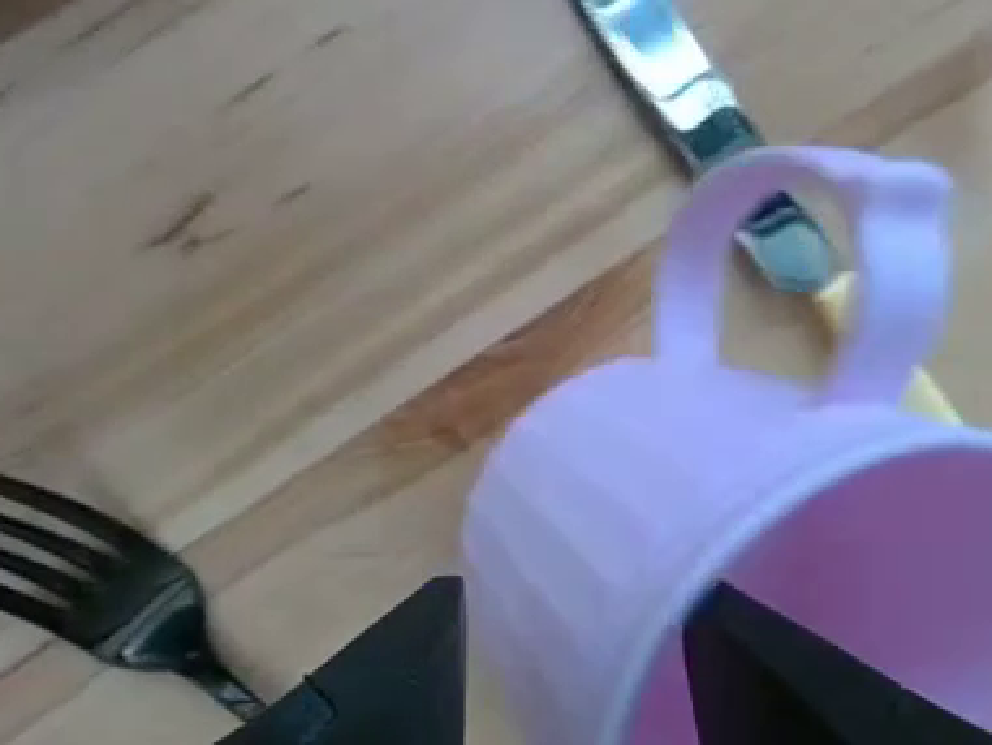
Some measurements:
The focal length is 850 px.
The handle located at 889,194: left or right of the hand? right
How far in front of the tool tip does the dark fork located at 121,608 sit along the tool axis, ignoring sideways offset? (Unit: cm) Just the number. 5.1
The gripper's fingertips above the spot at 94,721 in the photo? yes
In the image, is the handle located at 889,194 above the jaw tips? yes
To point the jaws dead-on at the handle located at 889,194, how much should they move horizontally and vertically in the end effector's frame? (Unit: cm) right 3.5 / up 5.3
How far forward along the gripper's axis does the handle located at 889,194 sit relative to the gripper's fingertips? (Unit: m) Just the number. 0.009
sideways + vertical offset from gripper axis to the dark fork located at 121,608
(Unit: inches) left 3.5 / down 1.1
